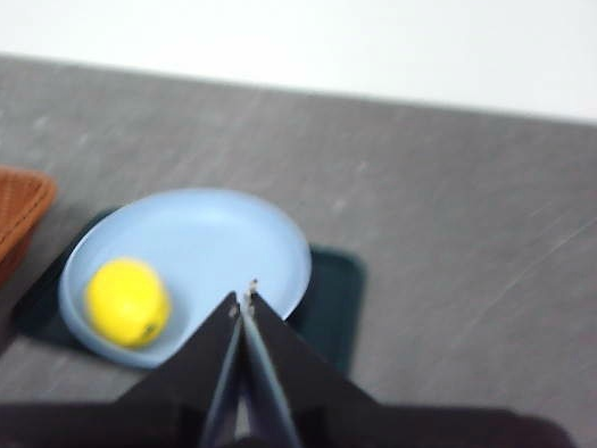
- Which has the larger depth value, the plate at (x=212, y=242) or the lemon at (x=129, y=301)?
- I think the plate.
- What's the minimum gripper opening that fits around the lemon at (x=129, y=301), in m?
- 0.065m, roughly.
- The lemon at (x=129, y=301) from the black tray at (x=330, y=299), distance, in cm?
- roughly 16.5cm
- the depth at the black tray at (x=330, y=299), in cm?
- It's about 42.2cm away.
